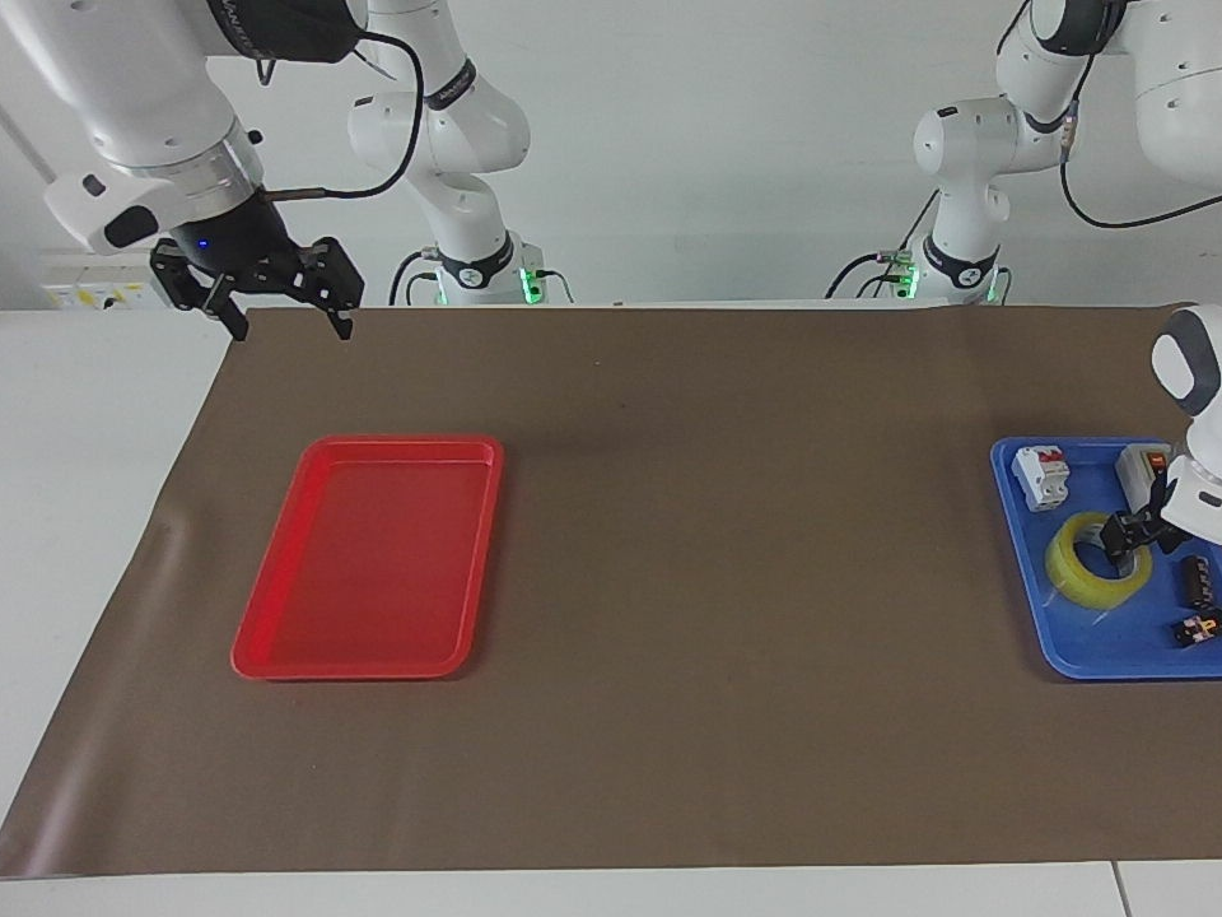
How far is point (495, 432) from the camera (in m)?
1.095
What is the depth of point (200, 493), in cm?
102.3
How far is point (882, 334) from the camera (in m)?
1.221
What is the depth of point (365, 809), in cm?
80.7
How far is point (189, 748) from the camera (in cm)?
83.8
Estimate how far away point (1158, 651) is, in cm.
92.2
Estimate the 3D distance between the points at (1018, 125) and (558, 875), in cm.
111.4
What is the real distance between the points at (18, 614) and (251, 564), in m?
0.260
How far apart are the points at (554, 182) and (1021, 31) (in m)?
1.097
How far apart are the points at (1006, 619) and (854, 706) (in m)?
0.220
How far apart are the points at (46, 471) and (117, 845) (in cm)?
53.8
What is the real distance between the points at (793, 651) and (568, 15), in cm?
125.7
